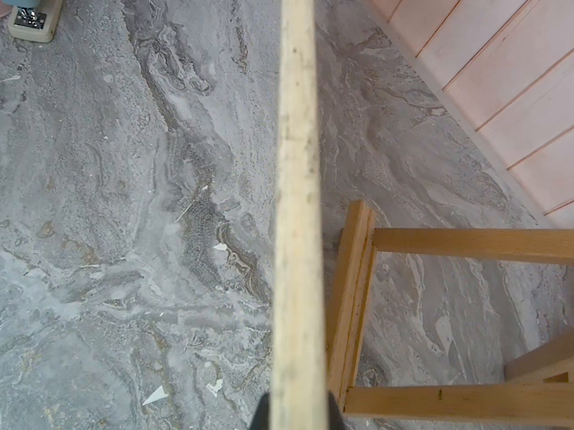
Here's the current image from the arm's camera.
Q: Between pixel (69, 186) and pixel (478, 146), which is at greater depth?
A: pixel (478, 146)
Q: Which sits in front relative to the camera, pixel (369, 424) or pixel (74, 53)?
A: pixel (369, 424)
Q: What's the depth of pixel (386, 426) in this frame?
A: about 357 mm
